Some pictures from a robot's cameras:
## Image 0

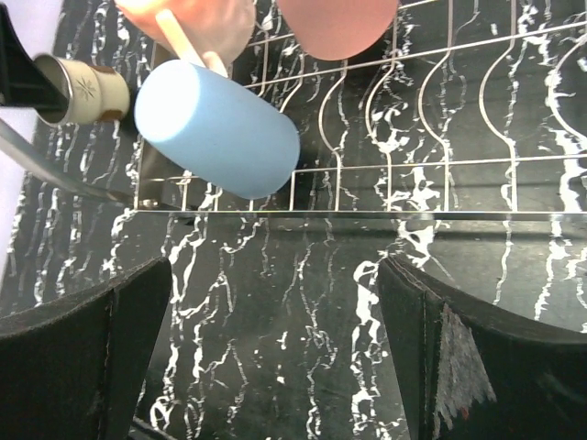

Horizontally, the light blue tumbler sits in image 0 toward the left.
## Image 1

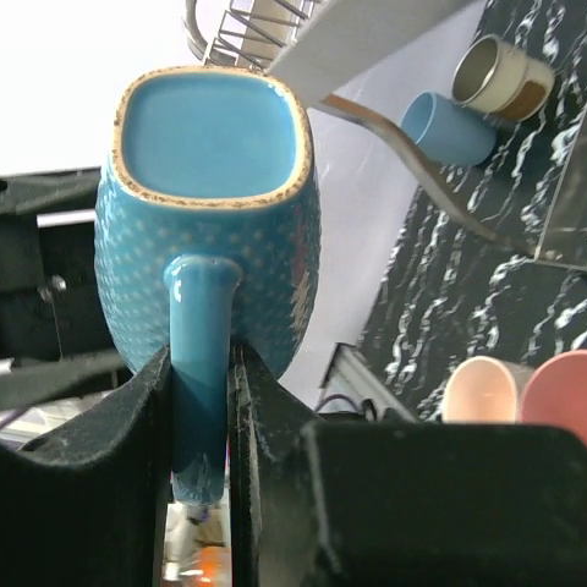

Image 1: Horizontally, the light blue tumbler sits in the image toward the right.
